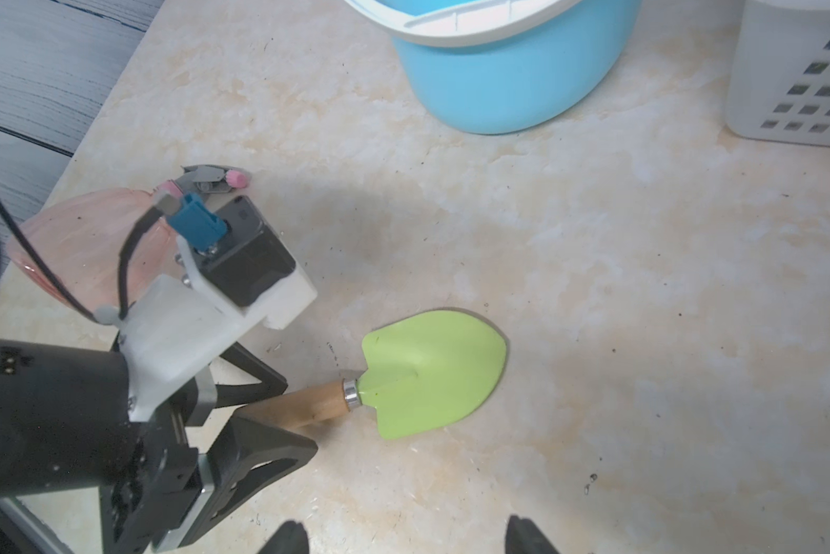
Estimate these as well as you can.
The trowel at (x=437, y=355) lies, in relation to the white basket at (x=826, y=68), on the left side of it in the image.
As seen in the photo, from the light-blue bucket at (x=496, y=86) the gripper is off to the left.
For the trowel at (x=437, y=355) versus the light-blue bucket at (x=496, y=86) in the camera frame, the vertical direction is down.
